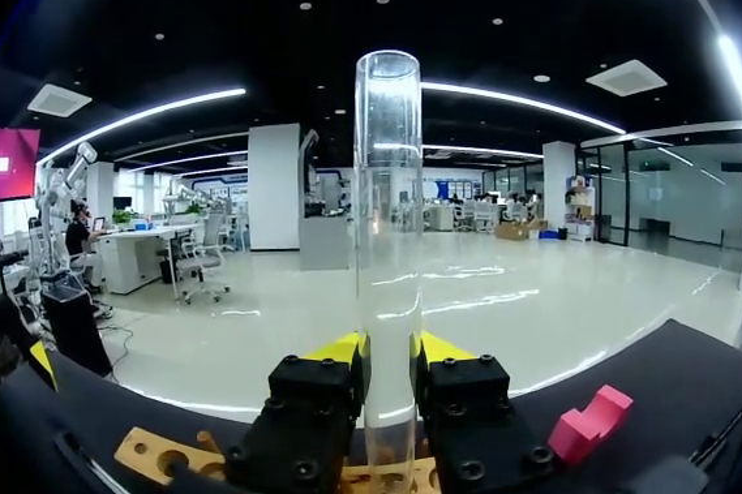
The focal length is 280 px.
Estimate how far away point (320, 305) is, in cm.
252.5
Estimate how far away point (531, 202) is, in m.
5.606
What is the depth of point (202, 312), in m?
2.058
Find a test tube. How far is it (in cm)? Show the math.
Position in the image: (386, 116)
Edges: (357, 276), (419, 276)
Size in pixels = 419 − 357 = 62 px
Physical size ≈ 2.0 cm
Depth = focal length × physical size / size in pixels = 280 × 2.0 / 62 = 9.0 cm
